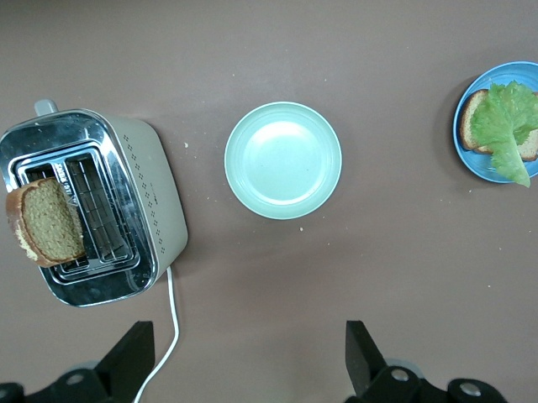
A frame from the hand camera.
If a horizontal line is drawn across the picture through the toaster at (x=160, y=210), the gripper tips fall below it.
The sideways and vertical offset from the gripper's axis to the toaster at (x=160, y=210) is 15.1cm to the left and 2.8cm up.
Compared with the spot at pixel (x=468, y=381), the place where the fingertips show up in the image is higher.
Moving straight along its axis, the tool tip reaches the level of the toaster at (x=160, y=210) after 30.7cm.
